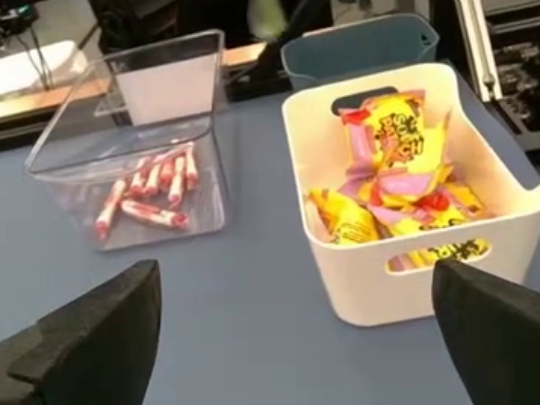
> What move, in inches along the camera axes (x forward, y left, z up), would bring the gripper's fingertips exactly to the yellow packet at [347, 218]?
(8.9, -2.2, 0.4)
